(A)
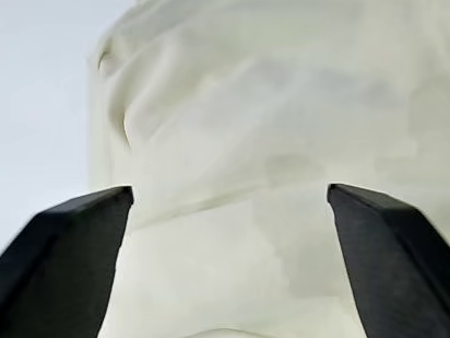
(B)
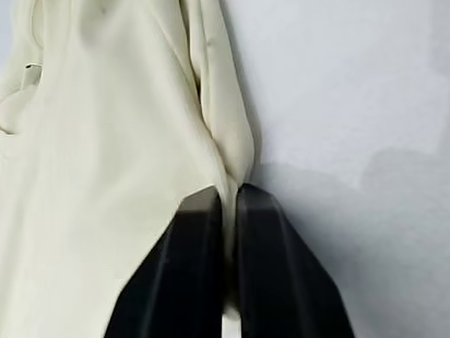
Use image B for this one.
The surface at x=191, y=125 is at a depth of 10.3cm.
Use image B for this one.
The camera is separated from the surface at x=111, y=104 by 13.9cm.
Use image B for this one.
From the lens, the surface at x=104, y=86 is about 14.4cm away.
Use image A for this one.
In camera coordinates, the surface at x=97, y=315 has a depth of 8.0cm.
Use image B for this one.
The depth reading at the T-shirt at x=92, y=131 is 15.0cm.
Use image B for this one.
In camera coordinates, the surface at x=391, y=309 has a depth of 6.8cm.
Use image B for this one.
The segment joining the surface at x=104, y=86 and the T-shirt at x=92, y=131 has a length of 2.0cm.
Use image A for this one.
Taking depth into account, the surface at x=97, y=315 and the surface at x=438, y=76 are 19.5cm apart.
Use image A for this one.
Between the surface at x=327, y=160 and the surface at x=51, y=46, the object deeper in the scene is the surface at x=51, y=46.
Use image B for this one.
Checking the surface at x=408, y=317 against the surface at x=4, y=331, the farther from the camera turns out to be the surface at x=4, y=331.
